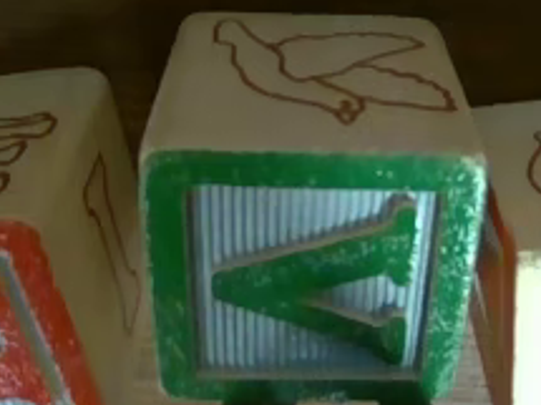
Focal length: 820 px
Could you tell me how far apart pixel <496, 330> and pixel <94, 298> really are?
(a) 3.5 inches (b) 7.3 inches (c) 1.7 inches
(c) 1.7 inches
Can you tell how far pixel <273, 338> is from the camera?
(a) 7.8 inches (b) 3.0 inches (c) 4.9 inches
(b) 3.0 inches
Check the photo: how much farther is pixel <343, 1> than pixel <426, 215>? Use inches.
0.9 inches
What's the depth to pixel <486, 144>?
(a) 2.1 inches (b) 3.5 inches
(b) 3.5 inches
